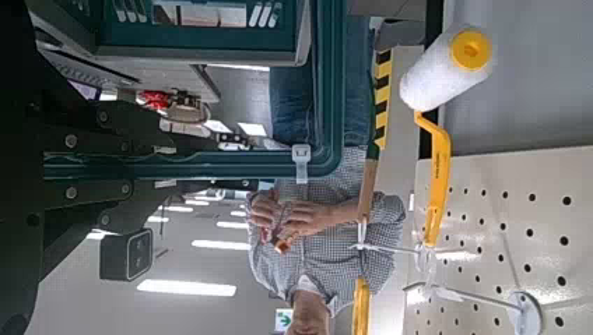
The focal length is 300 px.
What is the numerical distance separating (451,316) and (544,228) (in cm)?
16.5

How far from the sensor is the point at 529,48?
30.1 cm

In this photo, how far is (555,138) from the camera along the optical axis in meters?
0.264

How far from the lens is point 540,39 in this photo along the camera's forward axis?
0.288 m

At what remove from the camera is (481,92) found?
368 millimetres

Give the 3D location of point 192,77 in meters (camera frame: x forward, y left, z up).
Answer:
(0.991, 0.347, 0.308)

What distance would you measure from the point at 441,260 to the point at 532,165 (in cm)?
16.7

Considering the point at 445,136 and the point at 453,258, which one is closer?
the point at 445,136

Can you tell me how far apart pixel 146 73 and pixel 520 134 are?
1.050 m

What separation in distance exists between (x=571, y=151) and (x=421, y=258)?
24.3 centimetres

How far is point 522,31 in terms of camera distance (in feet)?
1.021

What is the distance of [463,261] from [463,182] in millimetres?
87

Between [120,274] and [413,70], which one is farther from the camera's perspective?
[120,274]

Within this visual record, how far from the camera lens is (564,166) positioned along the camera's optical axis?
0.728 feet

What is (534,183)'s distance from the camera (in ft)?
0.804

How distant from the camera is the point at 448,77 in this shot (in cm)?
20.8

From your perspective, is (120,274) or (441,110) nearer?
(120,274)

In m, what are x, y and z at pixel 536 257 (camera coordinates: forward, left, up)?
(0.238, -0.189, -0.069)

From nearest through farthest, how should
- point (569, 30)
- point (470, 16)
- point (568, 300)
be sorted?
point (568, 300), point (569, 30), point (470, 16)

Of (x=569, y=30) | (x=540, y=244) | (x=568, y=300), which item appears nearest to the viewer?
(x=568, y=300)

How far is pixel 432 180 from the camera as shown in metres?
0.245

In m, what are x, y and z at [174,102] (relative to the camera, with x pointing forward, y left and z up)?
(1.244, 0.511, 0.283)

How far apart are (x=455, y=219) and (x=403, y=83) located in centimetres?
18.2
